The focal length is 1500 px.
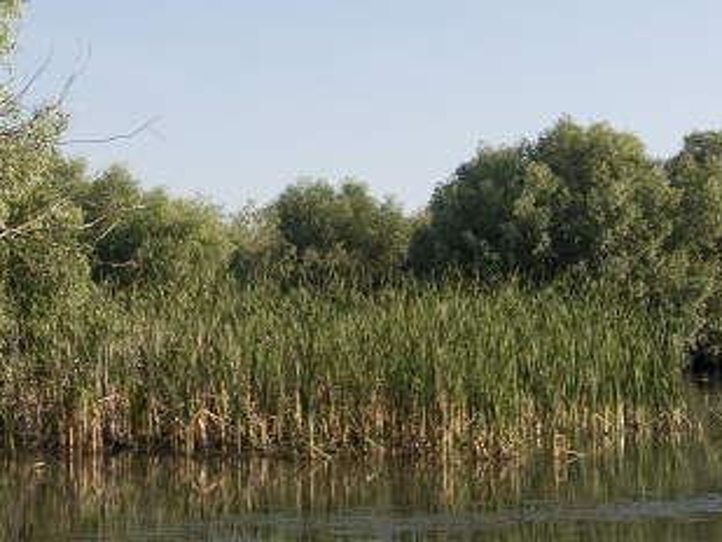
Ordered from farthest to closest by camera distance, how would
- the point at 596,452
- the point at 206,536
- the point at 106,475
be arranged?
1. the point at 596,452
2. the point at 106,475
3. the point at 206,536

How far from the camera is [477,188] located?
39.4 meters

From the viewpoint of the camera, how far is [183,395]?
509 inches

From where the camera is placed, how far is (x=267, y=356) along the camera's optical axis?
1264 cm

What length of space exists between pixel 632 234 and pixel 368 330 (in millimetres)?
24645

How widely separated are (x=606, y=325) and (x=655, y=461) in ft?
7.08

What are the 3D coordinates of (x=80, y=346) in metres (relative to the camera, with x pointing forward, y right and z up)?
(12.90, -2.43, -0.66)

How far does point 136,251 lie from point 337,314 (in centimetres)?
1596

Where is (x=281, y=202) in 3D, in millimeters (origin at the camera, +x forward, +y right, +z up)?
(43377, -2288, 1978)

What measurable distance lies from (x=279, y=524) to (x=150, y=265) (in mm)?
20530

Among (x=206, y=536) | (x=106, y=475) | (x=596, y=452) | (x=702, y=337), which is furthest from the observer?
(x=702, y=337)

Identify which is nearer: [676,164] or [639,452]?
[639,452]

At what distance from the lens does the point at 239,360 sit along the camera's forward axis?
12.6 metres

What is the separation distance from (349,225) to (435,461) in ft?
99.5

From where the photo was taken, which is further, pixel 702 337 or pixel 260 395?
pixel 702 337

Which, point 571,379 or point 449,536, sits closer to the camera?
point 449,536

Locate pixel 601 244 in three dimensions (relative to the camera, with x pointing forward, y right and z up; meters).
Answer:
(36.12, 5.45, 0.62)

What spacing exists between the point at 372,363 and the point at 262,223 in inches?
2416

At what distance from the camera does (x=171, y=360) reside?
42.2 feet

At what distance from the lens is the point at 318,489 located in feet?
34.2

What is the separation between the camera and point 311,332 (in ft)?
42.5

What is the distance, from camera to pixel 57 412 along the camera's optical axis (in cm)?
1313

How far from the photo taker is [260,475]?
37.3ft
